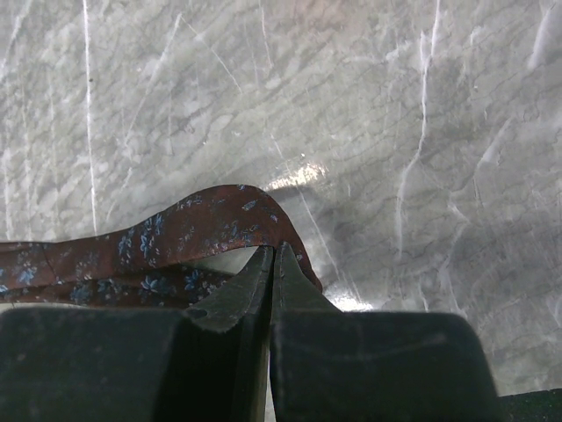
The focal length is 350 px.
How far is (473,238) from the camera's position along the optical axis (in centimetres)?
16.4

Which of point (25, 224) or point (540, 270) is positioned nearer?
point (540, 270)

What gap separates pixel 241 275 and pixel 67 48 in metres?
0.255

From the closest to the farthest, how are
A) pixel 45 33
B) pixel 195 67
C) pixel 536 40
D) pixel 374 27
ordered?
pixel 536 40 < pixel 374 27 < pixel 195 67 < pixel 45 33

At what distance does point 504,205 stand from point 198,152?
0.171 metres

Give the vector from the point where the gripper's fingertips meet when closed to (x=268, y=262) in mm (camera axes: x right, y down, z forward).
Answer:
(-1, 0, -31)

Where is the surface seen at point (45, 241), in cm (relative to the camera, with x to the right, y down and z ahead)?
(-19.8, 2.6, 27.9)

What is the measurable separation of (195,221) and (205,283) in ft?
0.174

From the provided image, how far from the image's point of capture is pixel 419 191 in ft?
0.563

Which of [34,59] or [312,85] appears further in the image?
[34,59]

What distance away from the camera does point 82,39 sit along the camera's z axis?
0.249 meters

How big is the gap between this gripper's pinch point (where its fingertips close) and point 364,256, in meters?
0.058

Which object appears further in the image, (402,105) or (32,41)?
(32,41)

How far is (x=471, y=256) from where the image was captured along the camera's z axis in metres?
0.165

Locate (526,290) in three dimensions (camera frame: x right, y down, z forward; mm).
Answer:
(110, 38, 157)

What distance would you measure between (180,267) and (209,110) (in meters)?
0.102

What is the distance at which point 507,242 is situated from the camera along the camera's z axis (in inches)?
6.25

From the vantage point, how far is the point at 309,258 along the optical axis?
0.195 metres

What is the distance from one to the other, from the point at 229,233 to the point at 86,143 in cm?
16.8

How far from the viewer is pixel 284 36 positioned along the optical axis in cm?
19.2

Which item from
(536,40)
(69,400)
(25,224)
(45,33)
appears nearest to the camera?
(69,400)

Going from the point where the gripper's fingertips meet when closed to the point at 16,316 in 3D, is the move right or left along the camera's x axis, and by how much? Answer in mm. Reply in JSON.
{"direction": "left", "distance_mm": 22}

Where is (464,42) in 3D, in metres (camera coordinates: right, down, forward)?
(0.083, -0.078, 0.160)

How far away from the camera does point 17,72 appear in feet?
0.915

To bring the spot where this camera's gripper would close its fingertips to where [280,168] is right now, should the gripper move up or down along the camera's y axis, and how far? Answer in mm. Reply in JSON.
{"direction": "up", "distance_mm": 42}

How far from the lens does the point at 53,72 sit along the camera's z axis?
0.263 meters

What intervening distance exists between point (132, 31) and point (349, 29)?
0.492 ft
